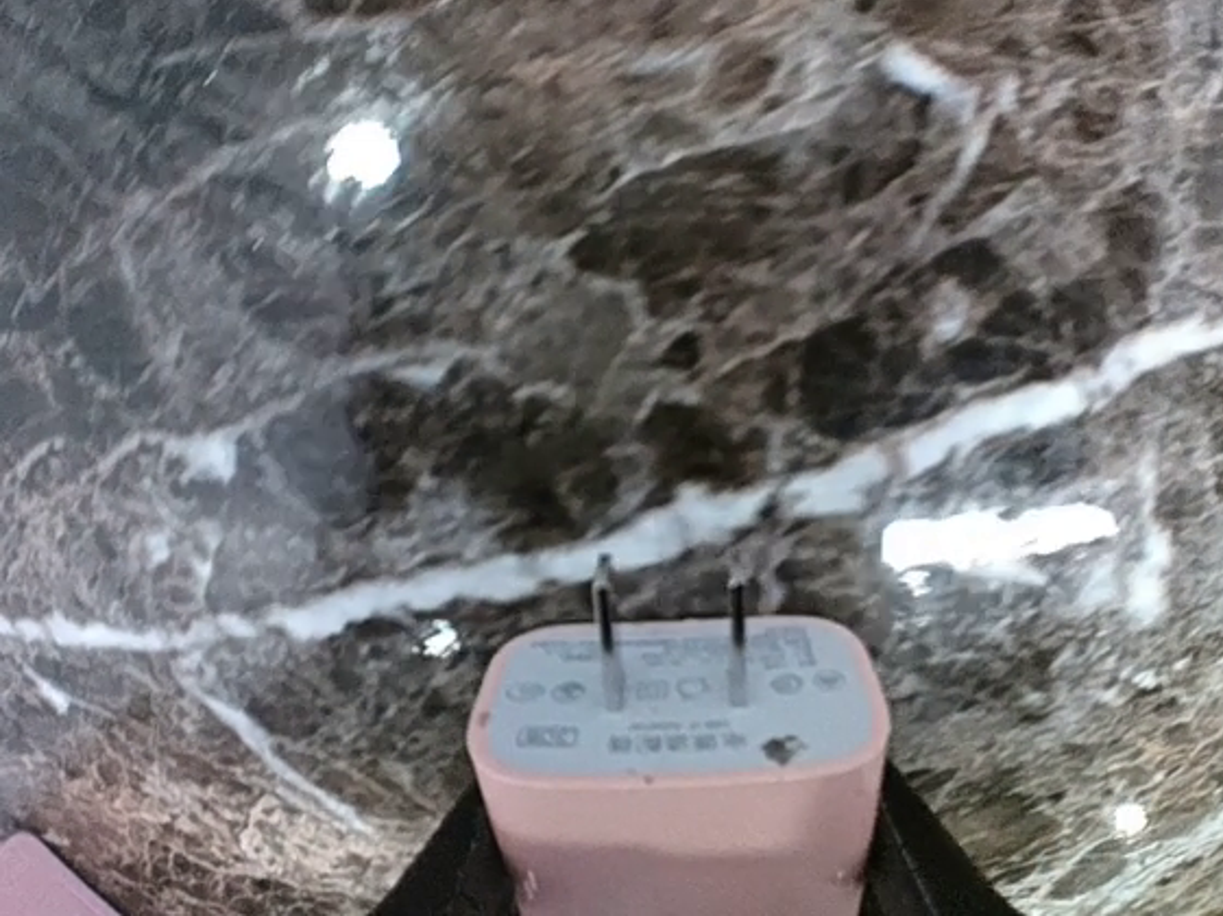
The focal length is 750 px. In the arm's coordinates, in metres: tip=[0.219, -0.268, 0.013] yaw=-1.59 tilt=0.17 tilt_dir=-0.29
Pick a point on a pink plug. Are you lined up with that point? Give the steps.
Pink plug: at (681, 753)
Where the gripper would land: (697, 791)
Offset right in the image ~ -0.002 m
Offset up in the image ~ 0.024 m
Image right, in the arm's axes = (cos(yaw), sin(yaw)) = (cos(-1.59), sin(-1.59)) = (-0.019, -1.000)
Image up, in the arm's axes = (-sin(yaw), cos(yaw)) = (1.000, -0.019)
Move = offset right * image right + offset up * image up = -0.002 * (-0.019, -1.000) + 0.024 * (1.000, -0.019) = (0.024, 0.002) m
Goal = tip + move = (0.219, -0.268) + (0.024, 0.002) = (0.243, -0.266) m
Length of the move = sqrt(0.024**2 + 0.002**2) = 0.024 m
Lined up (within 0.02 m)? 0.024 >= 0.02, so no
